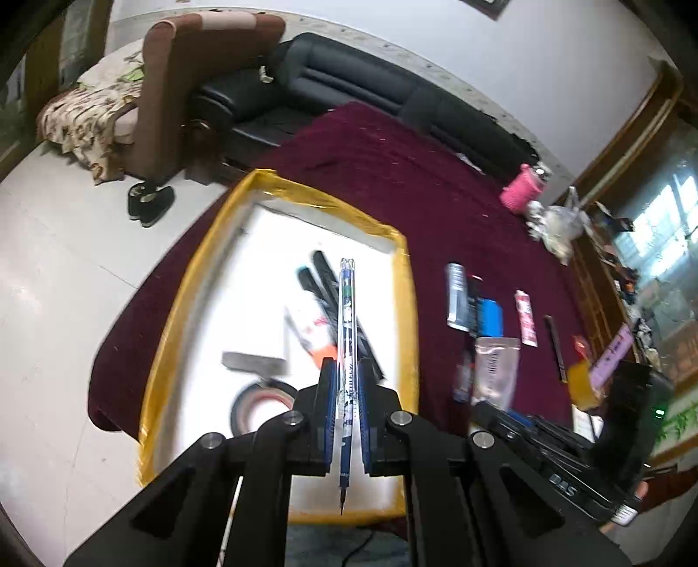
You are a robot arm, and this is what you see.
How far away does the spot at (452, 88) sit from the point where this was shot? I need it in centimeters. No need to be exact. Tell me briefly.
The spot at (452, 88) sits about 122 cm away.
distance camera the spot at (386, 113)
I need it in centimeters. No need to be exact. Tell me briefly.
124 cm from the camera.
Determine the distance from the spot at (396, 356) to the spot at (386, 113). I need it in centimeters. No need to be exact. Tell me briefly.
148 cm
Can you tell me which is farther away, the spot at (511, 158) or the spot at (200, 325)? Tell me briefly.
Farther: the spot at (511, 158)
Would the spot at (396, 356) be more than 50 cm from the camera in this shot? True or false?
false
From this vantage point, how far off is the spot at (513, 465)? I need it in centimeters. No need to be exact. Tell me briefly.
Its depth is about 5 cm.
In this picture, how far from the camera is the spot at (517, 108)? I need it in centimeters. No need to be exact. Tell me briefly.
It's about 116 cm away.
